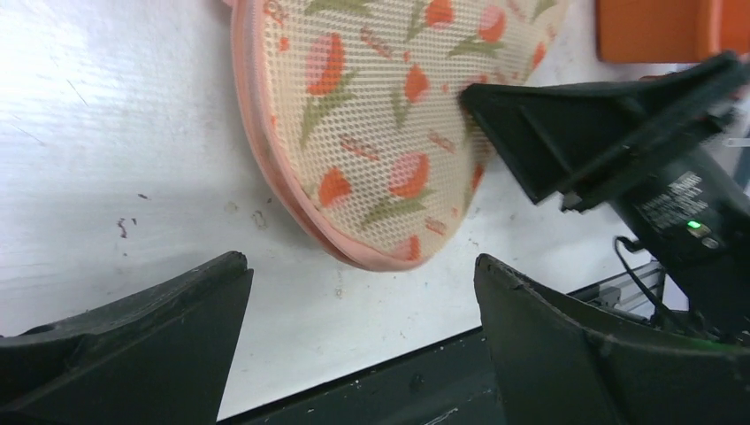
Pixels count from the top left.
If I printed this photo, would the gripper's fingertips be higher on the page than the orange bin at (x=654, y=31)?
No.
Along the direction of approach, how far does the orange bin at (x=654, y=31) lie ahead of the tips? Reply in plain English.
28.7cm more.
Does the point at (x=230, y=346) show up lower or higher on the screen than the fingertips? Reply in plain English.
In the photo, the point at (x=230, y=346) appears lower than the fingertips.
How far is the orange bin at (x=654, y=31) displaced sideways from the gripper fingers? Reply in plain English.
Probably 27.1cm to the right.
